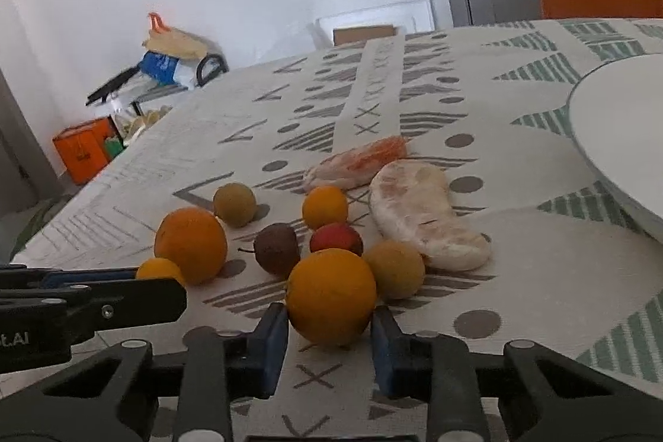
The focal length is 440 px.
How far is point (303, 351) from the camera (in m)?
0.177
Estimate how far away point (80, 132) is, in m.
2.111
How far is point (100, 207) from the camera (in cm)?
34.0
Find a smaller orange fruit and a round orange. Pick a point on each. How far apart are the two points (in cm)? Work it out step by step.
Smaller orange fruit: at (324, 205), depth: about 22.6 cm
Round orange: at (189, 237), depth: about 21.4 cm
Offset across the image: about 7.0 cm
Depth offset = 22.6 - 21.4 = 1.2 cm
Straight-line distance = sqrt(offset across the image^2 + depth offset^2) = sqrt(7.0^2 + 1.2^2) = 7.1 cm
